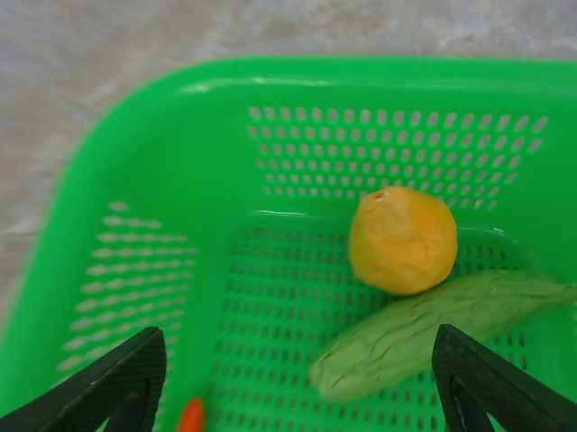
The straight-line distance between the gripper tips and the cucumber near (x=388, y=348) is 0.08 meters.
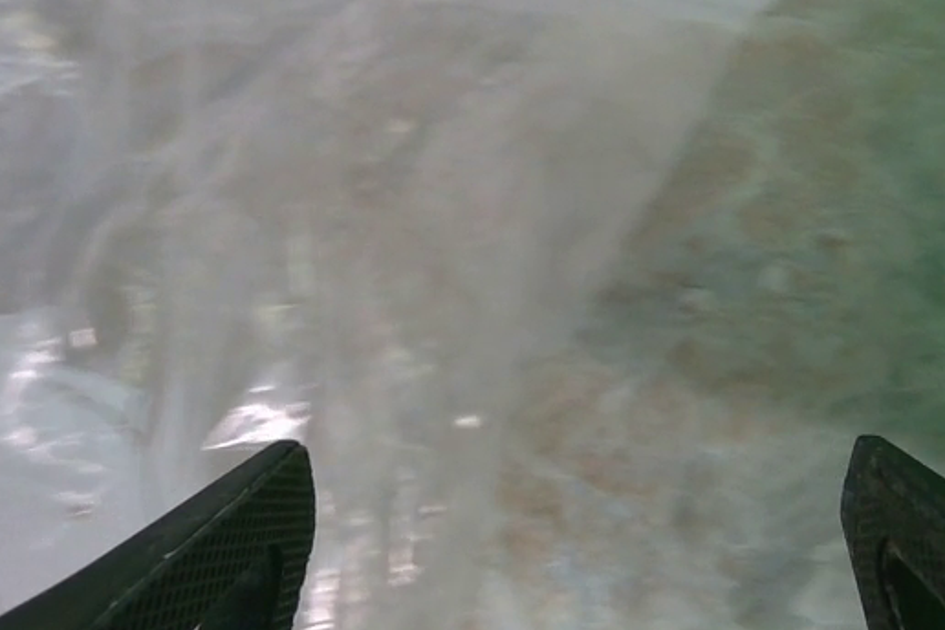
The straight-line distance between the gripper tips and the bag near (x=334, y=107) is 0.12 meters.
